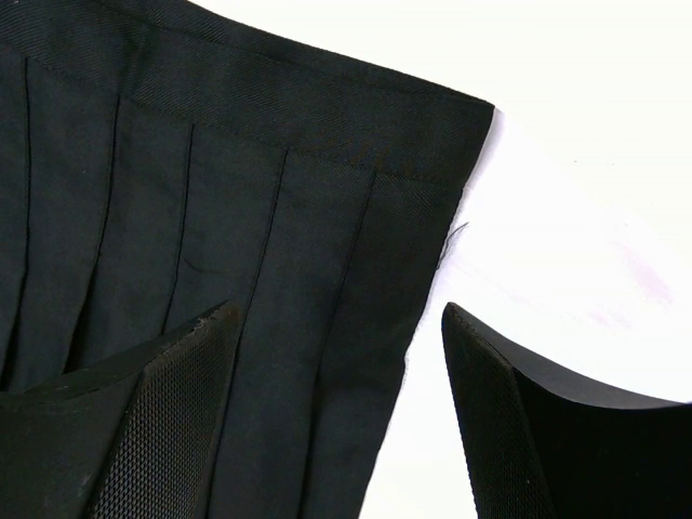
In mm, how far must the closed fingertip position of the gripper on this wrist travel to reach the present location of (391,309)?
53

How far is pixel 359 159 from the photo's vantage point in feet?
0.585

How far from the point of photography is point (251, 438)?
231 millimetres

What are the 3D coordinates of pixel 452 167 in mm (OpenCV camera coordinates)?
(39, -36, 172)

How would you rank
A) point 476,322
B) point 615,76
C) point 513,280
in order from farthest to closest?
1. point 513,280
2. point 615,76
3. point 476,322

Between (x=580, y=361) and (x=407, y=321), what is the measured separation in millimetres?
81

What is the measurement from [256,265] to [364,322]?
2.28 inches

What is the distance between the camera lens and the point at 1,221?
0.221 meters

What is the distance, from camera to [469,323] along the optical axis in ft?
0.390

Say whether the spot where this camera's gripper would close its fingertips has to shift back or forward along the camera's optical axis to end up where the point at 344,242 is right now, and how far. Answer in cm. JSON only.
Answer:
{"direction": "forward", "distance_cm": 4.1}

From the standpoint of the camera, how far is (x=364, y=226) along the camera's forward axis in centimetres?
18.6

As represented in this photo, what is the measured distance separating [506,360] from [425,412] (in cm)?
13.6

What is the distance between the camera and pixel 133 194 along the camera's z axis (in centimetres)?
20.3

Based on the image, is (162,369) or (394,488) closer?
(162,369)

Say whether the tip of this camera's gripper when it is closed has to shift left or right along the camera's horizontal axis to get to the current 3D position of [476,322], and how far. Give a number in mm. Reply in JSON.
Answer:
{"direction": "right", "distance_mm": 40}

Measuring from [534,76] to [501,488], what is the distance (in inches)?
5.68

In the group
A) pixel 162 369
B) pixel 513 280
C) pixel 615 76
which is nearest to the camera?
pixel 162 369

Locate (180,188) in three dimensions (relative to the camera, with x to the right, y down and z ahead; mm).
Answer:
(-82, -32, 197)

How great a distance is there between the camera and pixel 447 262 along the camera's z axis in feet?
0.621

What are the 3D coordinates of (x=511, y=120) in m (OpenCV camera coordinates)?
(0.062, -0.054, 0.167)

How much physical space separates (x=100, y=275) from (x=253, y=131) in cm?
11.6

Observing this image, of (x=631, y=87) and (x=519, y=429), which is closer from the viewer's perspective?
(x=519, y=429)

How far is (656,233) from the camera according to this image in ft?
0.560

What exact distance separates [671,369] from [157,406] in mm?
208

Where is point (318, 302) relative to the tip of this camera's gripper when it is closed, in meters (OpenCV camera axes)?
(-0.012, 0.002, 0.051)

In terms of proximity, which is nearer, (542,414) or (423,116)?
(542,414)

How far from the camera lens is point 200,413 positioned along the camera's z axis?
4.40 inches
